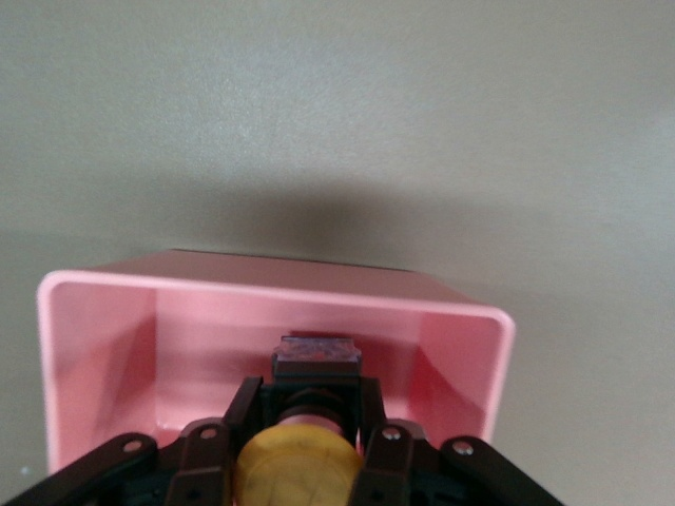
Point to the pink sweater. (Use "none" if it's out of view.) none
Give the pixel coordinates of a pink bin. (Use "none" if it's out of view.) (104, 315)
